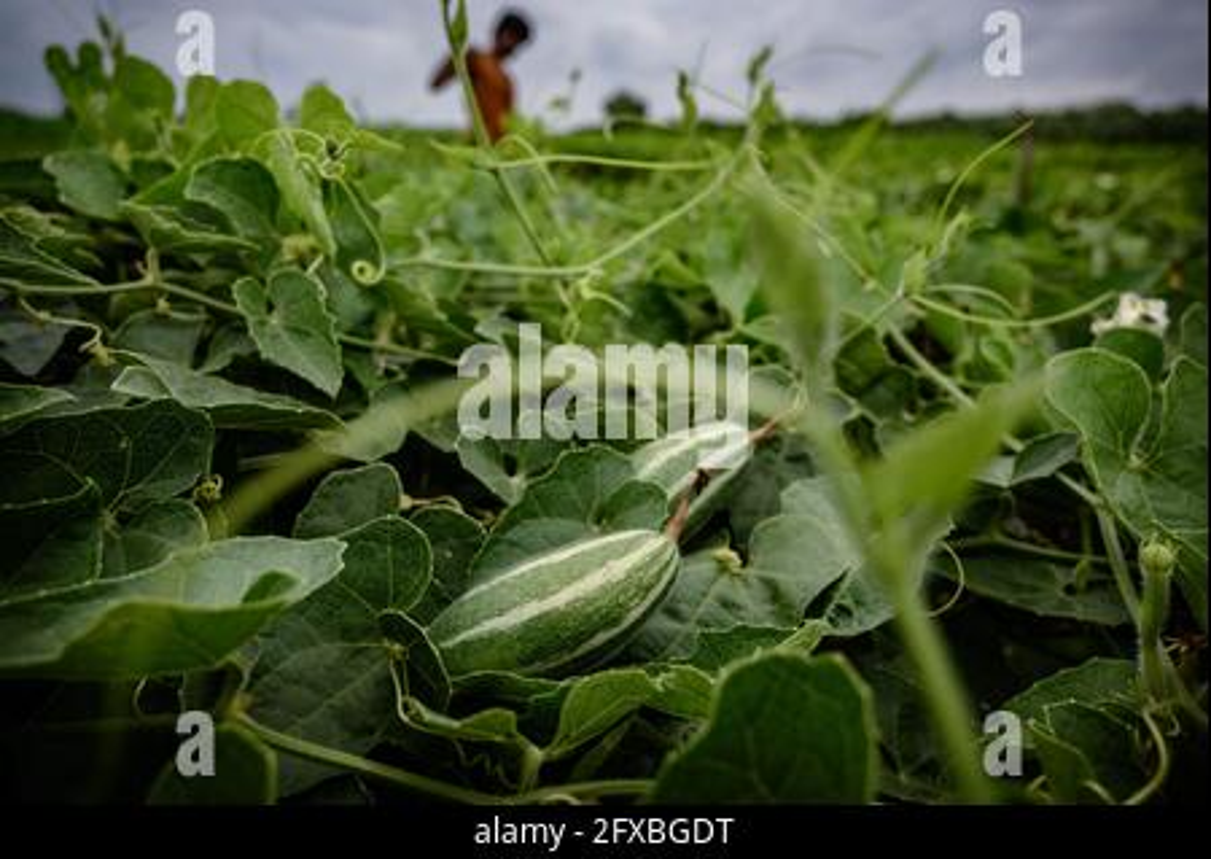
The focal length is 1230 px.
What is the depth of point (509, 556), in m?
0.402
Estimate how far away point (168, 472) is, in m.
0.389
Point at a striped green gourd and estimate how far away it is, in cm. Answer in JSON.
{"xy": [558, 607], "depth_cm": 38.0}
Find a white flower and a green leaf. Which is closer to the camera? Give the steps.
White flower: pixel (1134, 316), depth ~ 62.2 cm
Green leaf: pixel (340, 650), depth ~ 37.2 cm
Depths: 37.2 < 62.2
Closer: green leaf
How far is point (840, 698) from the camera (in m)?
0.295
